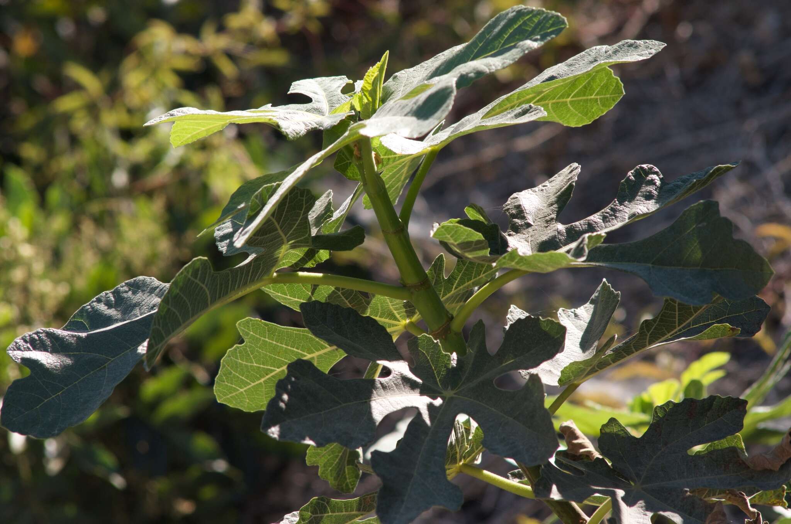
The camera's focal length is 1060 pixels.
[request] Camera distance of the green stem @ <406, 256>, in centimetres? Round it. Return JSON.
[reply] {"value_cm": 67}
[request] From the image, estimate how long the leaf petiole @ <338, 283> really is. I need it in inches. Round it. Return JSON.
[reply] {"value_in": 4}
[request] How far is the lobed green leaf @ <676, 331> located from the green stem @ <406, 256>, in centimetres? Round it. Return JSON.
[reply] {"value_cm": 19}
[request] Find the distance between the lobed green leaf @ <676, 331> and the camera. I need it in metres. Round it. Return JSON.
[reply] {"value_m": 0.70}
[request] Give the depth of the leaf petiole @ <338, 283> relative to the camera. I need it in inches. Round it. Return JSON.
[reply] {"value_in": 26}
